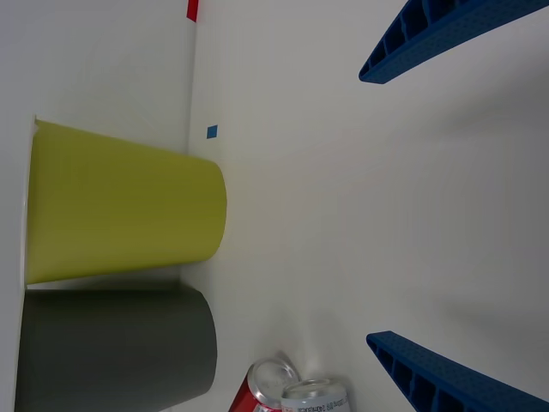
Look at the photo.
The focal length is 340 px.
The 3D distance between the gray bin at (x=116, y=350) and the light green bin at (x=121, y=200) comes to 6.9 inches.
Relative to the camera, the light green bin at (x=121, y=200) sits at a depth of 15.0 inches.
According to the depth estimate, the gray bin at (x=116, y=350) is 15.4 inches from the camera.
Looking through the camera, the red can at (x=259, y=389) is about 11.7 inches away.
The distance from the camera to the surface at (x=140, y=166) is 16.1 inches.
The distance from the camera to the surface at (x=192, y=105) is 23.8 inches.
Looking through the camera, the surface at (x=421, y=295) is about 9.0 inches away.
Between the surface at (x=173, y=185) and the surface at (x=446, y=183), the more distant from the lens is the surface at (x=173, y=185).
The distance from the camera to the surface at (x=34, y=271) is 13.8 inches.
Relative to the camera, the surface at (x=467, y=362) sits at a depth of 7.9 inches.
